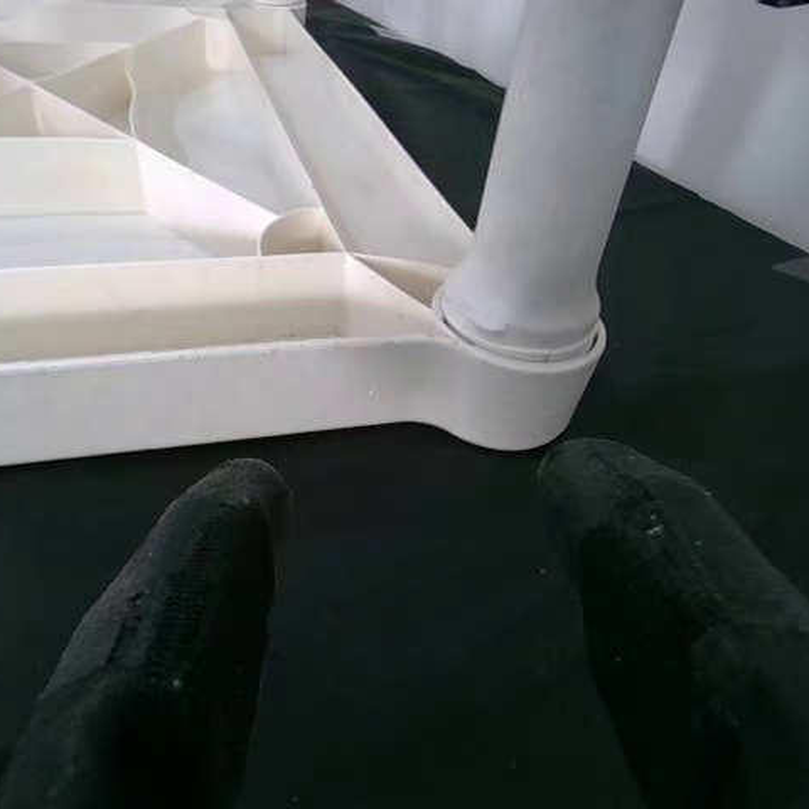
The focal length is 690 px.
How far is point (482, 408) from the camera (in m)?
0.208
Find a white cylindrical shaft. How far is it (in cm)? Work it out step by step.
Location: (519, 299)
Edges: (494, 152), (623, 186)
Apparent size = sqrt((623 - 494)**2 + (186 - 152)**2) = 133 px
Actual size ~ 3.3 cm
Depth = focal length * actual size / apparent size = 690 * 3.3 / 133 = 17.1 cm
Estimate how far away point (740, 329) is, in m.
0.291
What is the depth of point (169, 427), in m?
0.200
